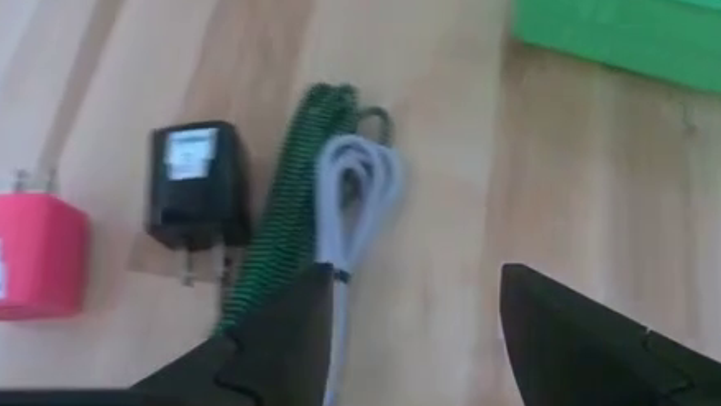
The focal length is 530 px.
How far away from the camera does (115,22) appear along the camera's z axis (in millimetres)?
252

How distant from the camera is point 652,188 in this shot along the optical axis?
0.676 ft

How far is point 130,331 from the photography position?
0.658ft

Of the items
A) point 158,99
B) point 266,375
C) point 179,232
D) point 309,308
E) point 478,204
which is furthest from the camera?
point 158,99

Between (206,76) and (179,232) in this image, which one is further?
(206,76)

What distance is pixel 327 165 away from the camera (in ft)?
0.647

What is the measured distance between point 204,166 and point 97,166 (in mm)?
68

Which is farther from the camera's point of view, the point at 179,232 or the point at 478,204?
the point at 478,204

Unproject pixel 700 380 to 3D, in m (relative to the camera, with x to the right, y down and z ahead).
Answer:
(0.039, 0.021, 0.061)

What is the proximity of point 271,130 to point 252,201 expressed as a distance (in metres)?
0.033

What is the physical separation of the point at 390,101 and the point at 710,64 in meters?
0.125

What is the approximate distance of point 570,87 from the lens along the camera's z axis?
0.224 meters

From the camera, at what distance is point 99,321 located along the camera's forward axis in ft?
0.664

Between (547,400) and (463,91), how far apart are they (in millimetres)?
162

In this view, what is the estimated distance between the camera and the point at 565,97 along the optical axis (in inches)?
8.75

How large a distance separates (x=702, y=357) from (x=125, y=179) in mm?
212

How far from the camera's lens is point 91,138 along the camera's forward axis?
23.0cm

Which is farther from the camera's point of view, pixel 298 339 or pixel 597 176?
pixel 597 176

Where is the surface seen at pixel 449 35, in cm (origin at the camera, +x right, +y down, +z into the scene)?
(4.0, -7.5, 23.7)

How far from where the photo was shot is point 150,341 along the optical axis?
199mm

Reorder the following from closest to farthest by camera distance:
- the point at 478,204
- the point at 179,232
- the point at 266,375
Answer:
the point at 266,375 < the point at 179,232 < the point at 478,204

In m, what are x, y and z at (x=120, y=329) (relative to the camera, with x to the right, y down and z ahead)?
(-0.089, 0.047, 0.201)

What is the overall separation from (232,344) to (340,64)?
0.183 m
